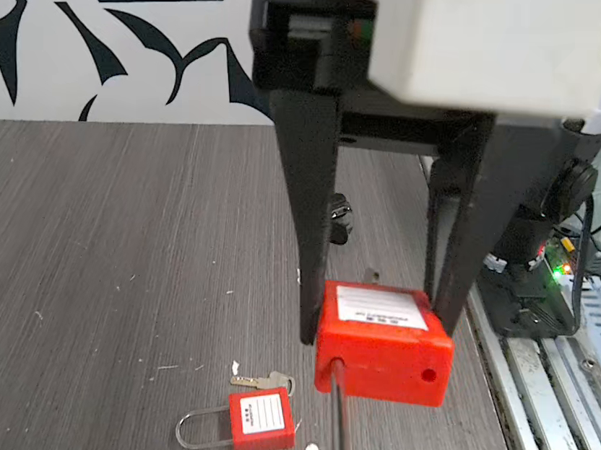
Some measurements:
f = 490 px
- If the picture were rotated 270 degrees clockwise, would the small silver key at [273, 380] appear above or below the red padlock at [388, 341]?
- below
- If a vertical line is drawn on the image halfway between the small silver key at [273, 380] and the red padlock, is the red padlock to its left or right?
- right
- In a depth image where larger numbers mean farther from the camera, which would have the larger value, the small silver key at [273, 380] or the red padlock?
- the small silver key
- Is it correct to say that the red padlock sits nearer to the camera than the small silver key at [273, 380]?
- yes
